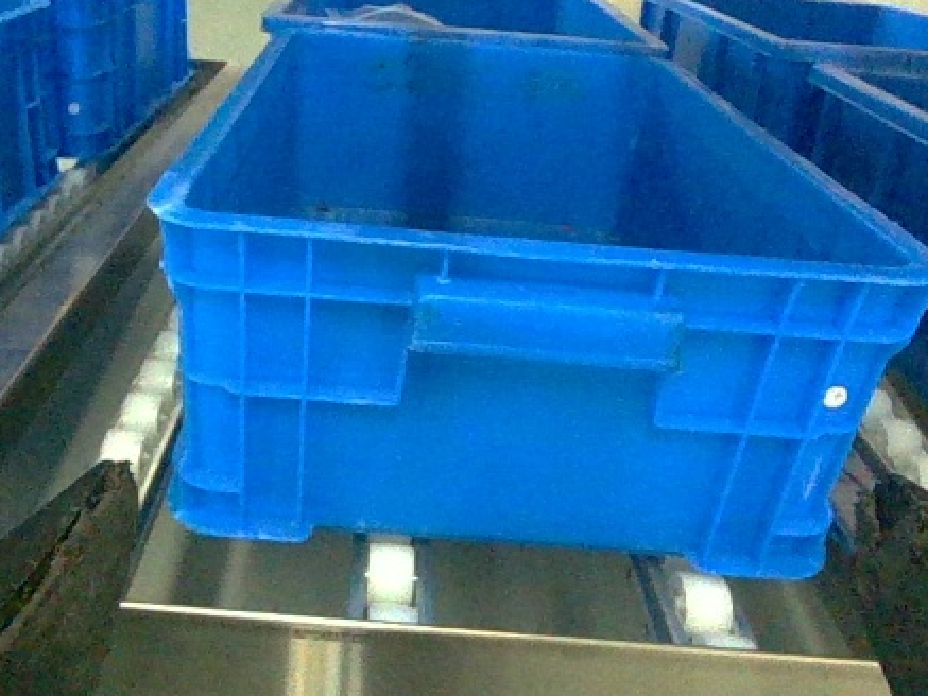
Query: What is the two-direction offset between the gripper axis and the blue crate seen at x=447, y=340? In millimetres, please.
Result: right by 14; down by 107
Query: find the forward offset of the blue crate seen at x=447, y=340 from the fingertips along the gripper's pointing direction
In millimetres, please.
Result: 176
